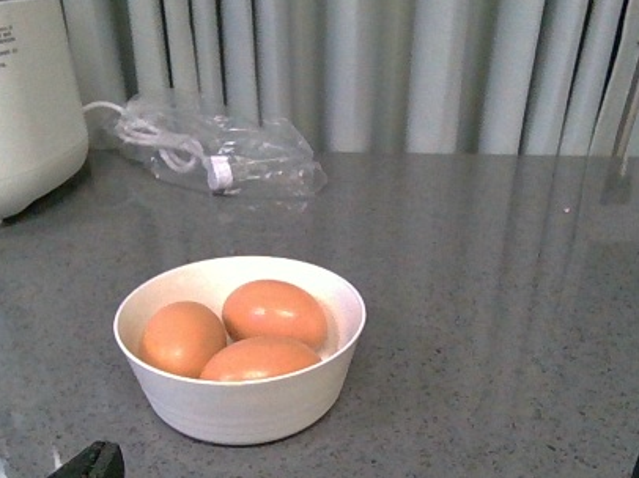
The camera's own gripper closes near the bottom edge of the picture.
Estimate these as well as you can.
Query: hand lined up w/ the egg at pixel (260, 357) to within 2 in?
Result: nope
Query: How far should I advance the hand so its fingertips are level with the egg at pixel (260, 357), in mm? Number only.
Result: 151
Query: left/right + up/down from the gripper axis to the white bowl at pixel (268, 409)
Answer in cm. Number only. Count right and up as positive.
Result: [-2.8, -9.5]
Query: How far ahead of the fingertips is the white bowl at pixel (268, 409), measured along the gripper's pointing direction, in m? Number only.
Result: 0.135
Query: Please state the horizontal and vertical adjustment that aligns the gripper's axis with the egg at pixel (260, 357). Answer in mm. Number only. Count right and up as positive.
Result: [-32, -79]
